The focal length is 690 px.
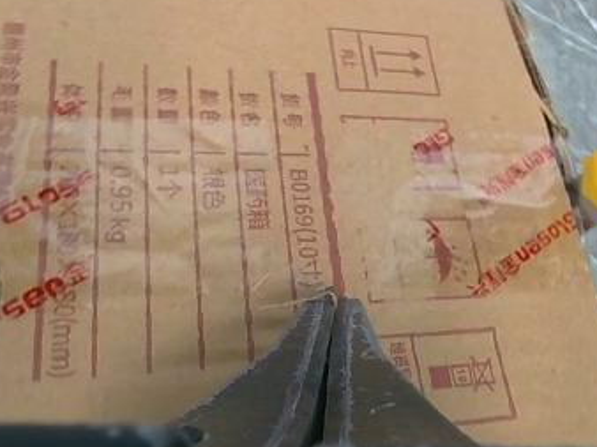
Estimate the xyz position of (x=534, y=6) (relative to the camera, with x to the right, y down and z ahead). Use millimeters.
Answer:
(210, -194, 601)

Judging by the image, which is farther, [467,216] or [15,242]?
[467,216]

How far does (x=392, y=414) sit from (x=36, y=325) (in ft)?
0.274

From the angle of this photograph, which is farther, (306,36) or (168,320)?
(306,36)

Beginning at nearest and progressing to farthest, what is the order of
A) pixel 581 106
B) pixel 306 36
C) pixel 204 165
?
pixel 204 165, pixel 306 36, pixel 581 106

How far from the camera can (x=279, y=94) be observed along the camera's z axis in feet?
0.570

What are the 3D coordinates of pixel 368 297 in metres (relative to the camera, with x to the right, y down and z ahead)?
(0.016, 0.017, 0.157)

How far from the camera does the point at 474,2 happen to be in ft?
0.667

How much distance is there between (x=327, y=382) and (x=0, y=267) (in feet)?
0.256

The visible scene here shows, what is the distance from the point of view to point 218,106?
16.8cm

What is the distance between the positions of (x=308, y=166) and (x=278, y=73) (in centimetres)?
2.7

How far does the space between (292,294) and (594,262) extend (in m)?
0.399

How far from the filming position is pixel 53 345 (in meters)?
0.139

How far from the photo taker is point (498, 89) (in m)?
0.191

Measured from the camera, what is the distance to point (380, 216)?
0.544ft

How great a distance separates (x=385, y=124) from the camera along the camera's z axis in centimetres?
17.7

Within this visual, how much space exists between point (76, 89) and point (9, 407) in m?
0.071

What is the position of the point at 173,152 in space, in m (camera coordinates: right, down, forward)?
(-0.028, -0.016, 0.160)

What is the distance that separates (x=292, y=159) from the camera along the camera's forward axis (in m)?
0.167

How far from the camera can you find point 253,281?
152 millimetres

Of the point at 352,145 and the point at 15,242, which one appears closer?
the point at 15,242

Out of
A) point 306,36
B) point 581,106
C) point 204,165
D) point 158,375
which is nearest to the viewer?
point 158,375

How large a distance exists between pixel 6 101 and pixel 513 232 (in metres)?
0.123
